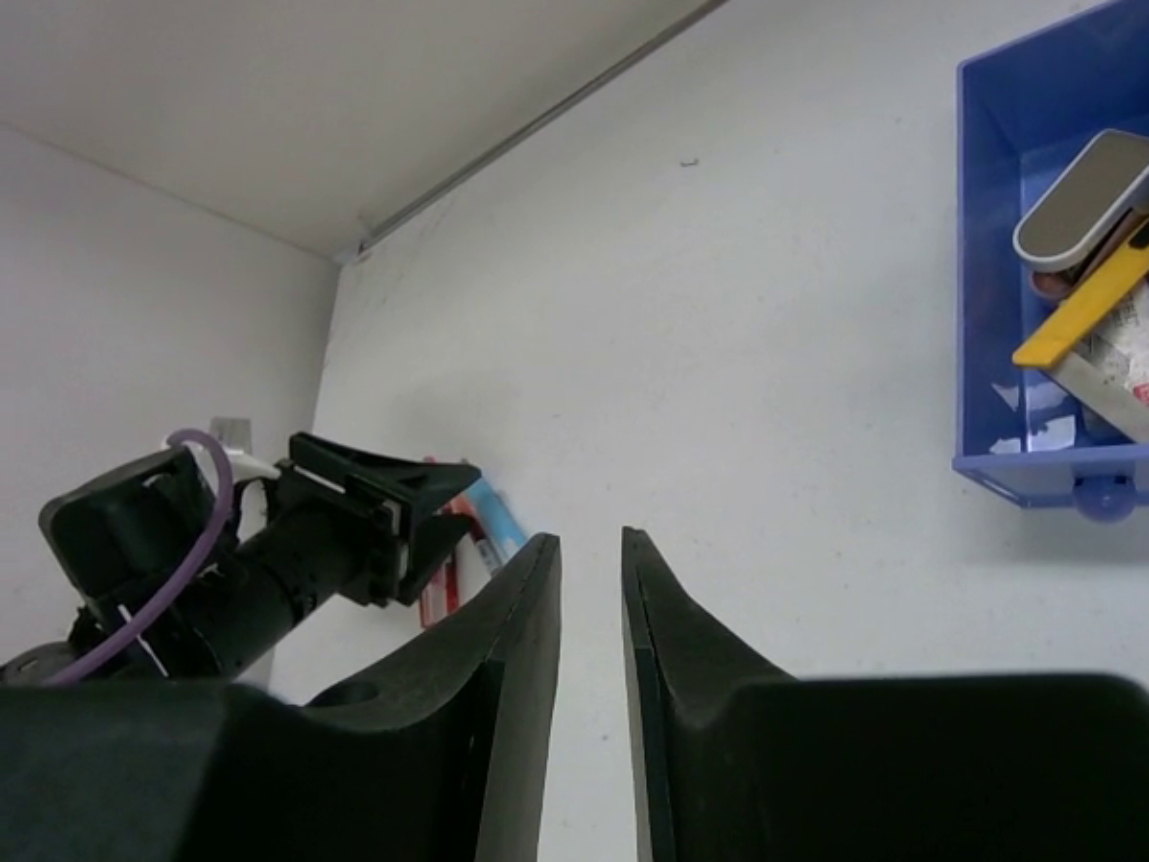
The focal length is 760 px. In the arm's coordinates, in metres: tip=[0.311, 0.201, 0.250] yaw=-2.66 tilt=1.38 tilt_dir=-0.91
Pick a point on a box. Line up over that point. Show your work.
Box: at (1132, 64)
Going straight down, the gripper lands at: (1000, 668)
Offset right in the picture ≈ 0.109 m
Offset up in the picture ≈ 0.202 m
Picture right, in the arm's axes = (cos(yaw), sin(yaw)) = (cos(-2.66), sin(-2.66)) = (-0.886, -0.463)
Picture up, in the arm's axes = (-sin(yaw), cos(yaw)) = (0.463, -0.886)
Move = offset right × picture right + offset up × picture up = 0.109 × (-0.886, -0.463) + 0.202 × (0.463, -0.886) = (-0.003, -0.229) m
Target = tip + move = (0.311, 0.201) + (-0.003, -0.229) = (0.308, -0.028) m
Distance to move = √((-0.003)² + (-0.229)²) = 0.229 m
Already lined up (within 0.02 m)? 0.229 ≥ 0.02, so no
